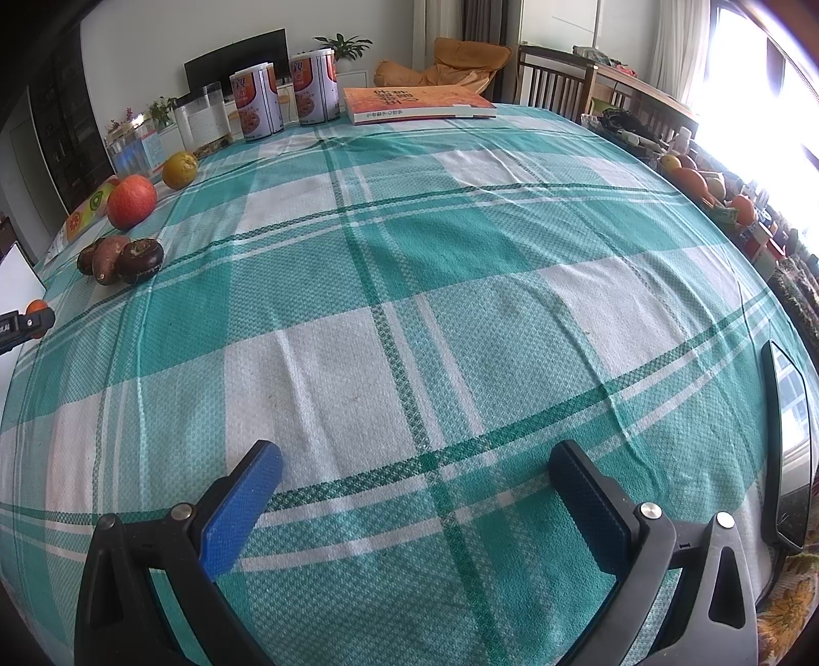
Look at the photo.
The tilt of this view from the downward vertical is 37°.
